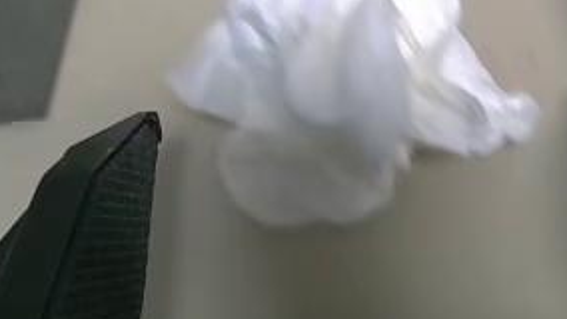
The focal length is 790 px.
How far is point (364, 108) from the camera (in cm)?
13.0
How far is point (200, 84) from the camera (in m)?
0.148
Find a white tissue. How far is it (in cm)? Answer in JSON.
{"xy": [338, 68], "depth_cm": 13.1}
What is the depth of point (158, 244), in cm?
14.2
